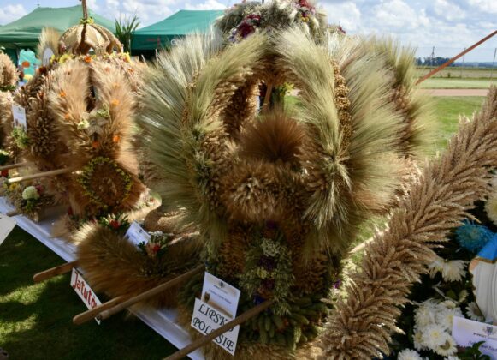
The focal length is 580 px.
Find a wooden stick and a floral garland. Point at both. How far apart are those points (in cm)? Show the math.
Wooden stick: at (150, 293), depth ≈ 265.2 cm
Floral garland: at (269, 273), depth ≈ 257.3 cm
Gap in the image plane ≈ 54.8 cm
Depth gap = 265.2 - 257.3 = 7.9 cm
Total distance = √(gap in the image plane² + depth gap²) = √(54.8² + 7.9²) = 55.4 cm
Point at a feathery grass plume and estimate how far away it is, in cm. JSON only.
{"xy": [328, 153], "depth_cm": 217.6}
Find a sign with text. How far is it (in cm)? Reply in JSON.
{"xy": [217, 311], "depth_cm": 268.5}
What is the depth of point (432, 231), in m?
1.94
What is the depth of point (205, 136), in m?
2.38
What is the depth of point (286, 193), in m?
2.39
